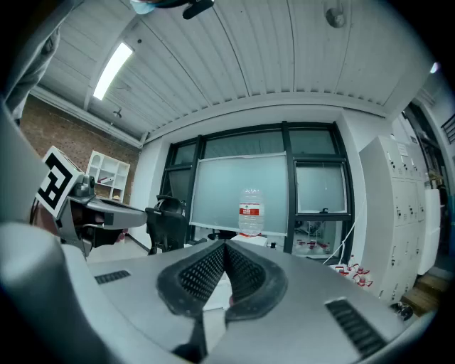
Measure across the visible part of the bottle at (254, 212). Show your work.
Actual size ~ 21.4 cm
Edges: (239, 212), (264, 212)
Size in pixels = 264 - 239 = 25 px
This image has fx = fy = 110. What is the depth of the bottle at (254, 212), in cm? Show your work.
Depth = focal length * actual size / size in pixels = 110 * 21.4 / 25 = 94.2 cm
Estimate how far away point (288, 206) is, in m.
1.263
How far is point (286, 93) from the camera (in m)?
1.180
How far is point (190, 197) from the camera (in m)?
1.826
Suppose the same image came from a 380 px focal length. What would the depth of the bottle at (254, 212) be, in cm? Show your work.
Depth = focal length * actual size / size in pixels = 380 * 21.4 / 25 = 325.3 cm
